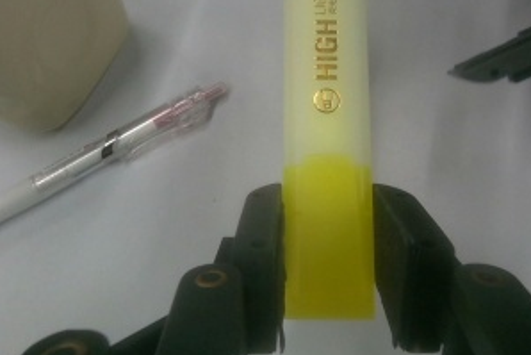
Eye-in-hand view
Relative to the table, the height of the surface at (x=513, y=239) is 0.0 cm.
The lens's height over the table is 17.6 cm.
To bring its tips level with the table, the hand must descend 6.6 cm.
